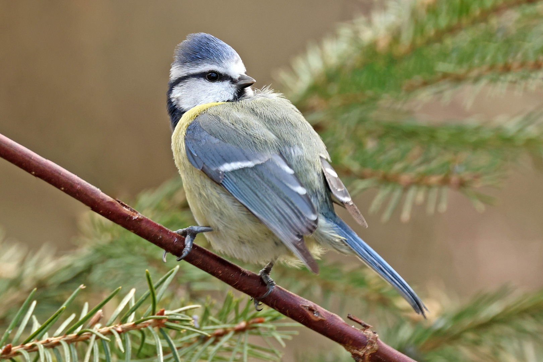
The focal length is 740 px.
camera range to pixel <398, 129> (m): 0.27
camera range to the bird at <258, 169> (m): 0.23
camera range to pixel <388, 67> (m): 0.27
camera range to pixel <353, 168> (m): 0.25
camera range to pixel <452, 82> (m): 0.26
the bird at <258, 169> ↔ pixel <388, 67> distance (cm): 7
